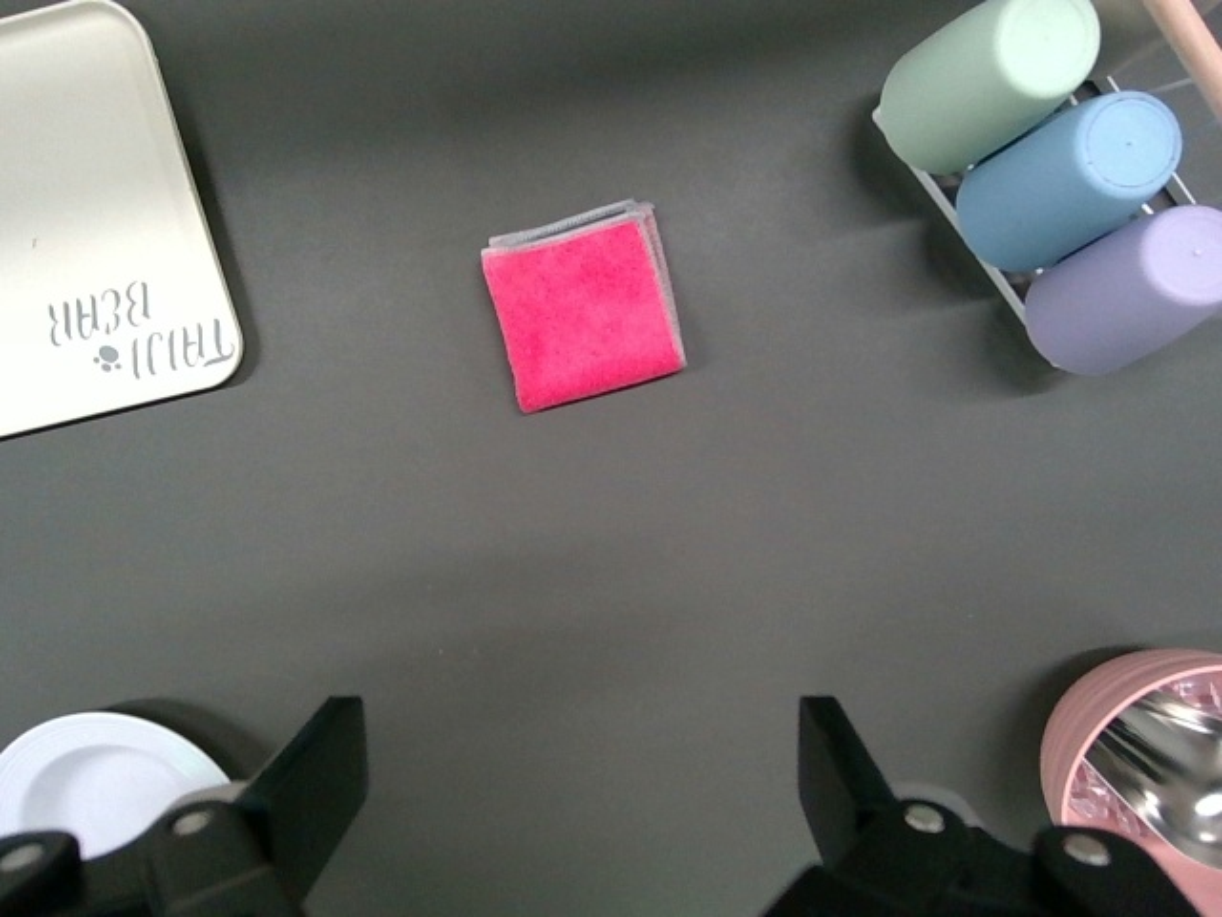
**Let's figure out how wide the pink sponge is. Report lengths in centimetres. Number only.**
11.9

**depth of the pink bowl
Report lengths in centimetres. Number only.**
49.0

